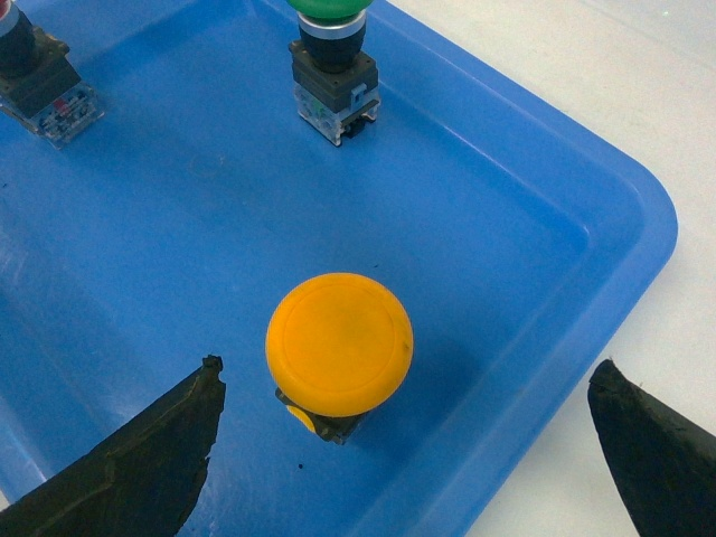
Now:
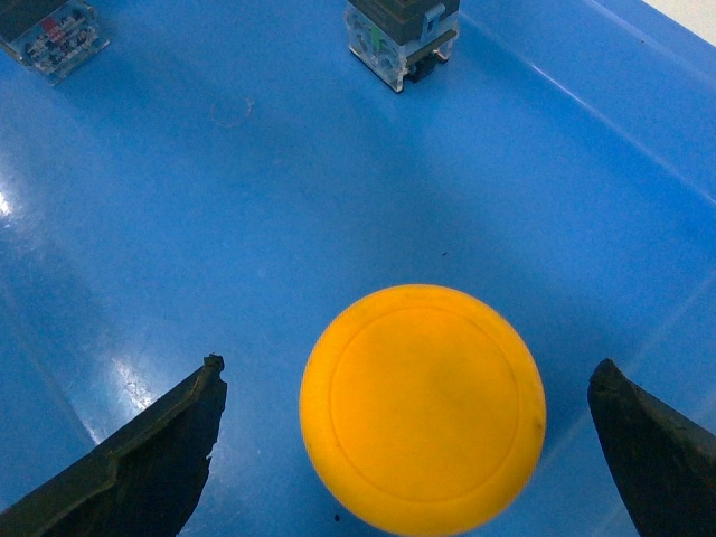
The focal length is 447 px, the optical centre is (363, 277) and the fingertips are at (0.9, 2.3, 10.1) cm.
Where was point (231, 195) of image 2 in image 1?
[209, 229]
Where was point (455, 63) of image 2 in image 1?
[381, 121]
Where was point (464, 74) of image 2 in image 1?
[388, 129]
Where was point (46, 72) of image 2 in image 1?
[54, 139]
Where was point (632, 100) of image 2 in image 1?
[512, 147]
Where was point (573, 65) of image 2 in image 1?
[468, 123]
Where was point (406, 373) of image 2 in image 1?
[328, 322]
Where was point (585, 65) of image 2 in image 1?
[476, 123]
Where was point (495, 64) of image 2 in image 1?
[411, 121]
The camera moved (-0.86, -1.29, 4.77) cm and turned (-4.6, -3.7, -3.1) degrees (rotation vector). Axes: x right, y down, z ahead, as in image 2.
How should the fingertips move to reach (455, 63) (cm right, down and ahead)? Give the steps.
Match in image 1: (381, 121)
Lens distortion: small
Corrected for the turn = (381, 121) rotated by (4.6, 3.7, 3.1) degrees = (421, 81)
Parallax in x = 421 - 455 = -34 px
Pixels from centre = 421 - 363 = 58 px
Depth = (focal length · move right - pixels from centre · move ahead) / parallax = (447 · (-0.86) - 58 · 4.77) / (-34) = (-384.42 - 276.66) / (-34) = -661.08 / (-34) = 19.4 cm
Right of the camera = (x - centre x) · depth / focal length = (455 - 363) · 19.4 / 447 = 4.0 cm
Down from the camera = (y - centre y) · depth / focal length = (63 - 277) · 19.4 / 447 = -9.3 cm
Offset = (right, down, depth) - fingertips = (4.0, -9.3, 19.4) - (0.9, 2.3, 10.1) = (3.1, -11.6, 9.3) cm
Between the fingers? no
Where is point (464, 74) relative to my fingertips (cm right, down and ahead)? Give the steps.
Match in image 1: (388, 129)
Lens distortion: small
Corrected for the turn = (388, 129) rotated by (4.6, 3.7, 3.1) degrees = (428, 89)
Parallax in x = 428 - 464 = -36 px
Pixels from centre = 428 - 363 = 65 px
Depth = (focal length · move right - pixels from centre · move ahead) / parallax = (447 · (-0.86) - 65 · 4.77) / (-36) = (-384.42 - 310.05) / (-36) = -694.47 / (-36) = 19.3 cm
Right of the camera = (x - centre x) · depth / focal length = (464 - 363) · 19.3 / 447 = 4.4 cm
Down from the camera = (y - centre y) · depth / focal length = (74 - 277) · 19.3 / 447 = -8.8 cm
Offset = (right, down, depth) - fingertips = (4.4, -8.8, 19.3) - (0.9, 2.3, 10.1) = (3.5, -11.1, 9.2) cm
Between the fingers? no
